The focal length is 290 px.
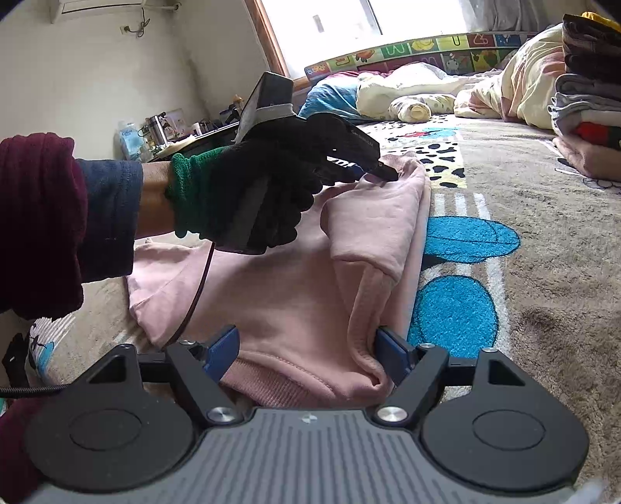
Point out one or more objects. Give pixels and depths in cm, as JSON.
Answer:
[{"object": "pink sweatshirt", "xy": [280, 295], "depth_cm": 21.3}]

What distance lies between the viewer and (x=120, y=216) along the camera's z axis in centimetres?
17.4

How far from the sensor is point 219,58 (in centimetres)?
174.2

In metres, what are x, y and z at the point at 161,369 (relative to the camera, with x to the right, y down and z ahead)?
(-0.047, 0.034, 0.081)

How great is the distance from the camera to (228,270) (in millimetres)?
271

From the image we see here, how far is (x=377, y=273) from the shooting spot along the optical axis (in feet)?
0.496

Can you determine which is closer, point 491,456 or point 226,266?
point 491,456

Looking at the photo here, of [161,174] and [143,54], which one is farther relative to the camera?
[143,54]

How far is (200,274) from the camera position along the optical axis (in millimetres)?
293

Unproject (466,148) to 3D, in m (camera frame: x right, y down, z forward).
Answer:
(0.285, -0.205, 0.433)

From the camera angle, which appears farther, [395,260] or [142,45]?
[142,45]

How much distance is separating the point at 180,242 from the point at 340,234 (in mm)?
349

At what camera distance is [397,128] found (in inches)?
32.12

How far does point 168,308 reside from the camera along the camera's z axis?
255mm

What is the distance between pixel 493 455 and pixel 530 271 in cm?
17.3

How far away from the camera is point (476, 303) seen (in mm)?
159

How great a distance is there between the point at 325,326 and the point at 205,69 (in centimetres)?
243.8

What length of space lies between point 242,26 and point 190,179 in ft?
6.981
